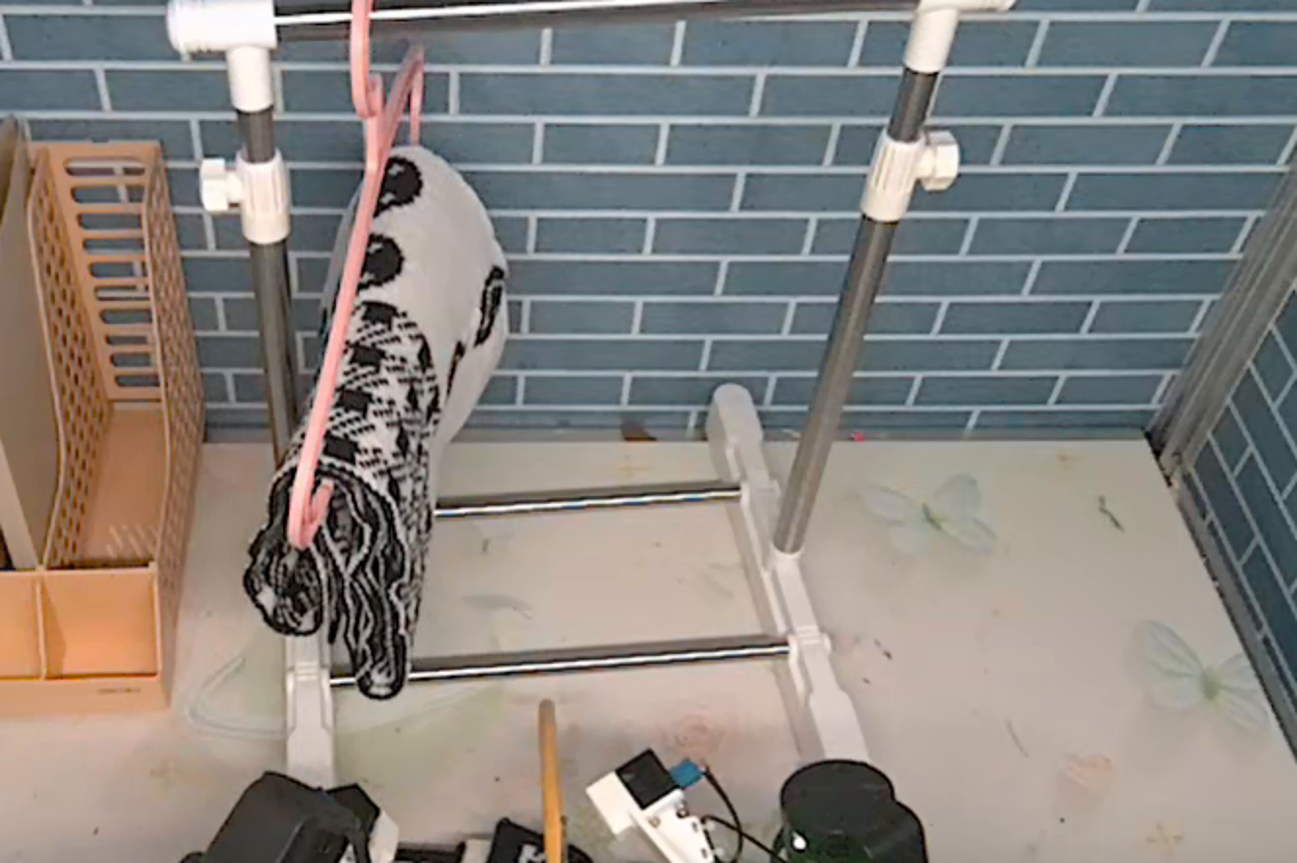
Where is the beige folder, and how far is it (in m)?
(0, 369), 0.898 m
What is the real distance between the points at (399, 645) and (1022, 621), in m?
0.53
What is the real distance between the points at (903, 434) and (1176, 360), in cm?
23.0
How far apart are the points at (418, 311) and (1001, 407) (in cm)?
64.5
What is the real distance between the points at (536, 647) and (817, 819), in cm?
40.1
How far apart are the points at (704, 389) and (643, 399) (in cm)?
5.2
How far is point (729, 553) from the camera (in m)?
1.16
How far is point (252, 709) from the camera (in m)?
1.06
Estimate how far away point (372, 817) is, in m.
0.84
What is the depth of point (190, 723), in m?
1.05
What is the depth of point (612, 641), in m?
1.09
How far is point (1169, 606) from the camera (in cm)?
113.9
